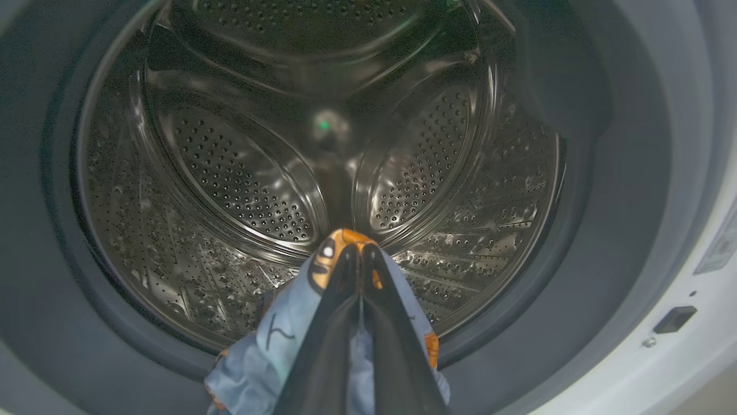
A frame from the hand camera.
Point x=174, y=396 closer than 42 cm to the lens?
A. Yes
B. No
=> A
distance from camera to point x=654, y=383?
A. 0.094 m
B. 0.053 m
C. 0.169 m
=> C
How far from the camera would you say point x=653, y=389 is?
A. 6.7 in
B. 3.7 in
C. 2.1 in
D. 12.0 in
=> A
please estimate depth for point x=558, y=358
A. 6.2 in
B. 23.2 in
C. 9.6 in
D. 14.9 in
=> A
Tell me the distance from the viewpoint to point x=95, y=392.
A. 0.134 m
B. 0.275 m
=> A
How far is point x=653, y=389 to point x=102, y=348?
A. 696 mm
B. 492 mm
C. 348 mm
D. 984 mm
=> C
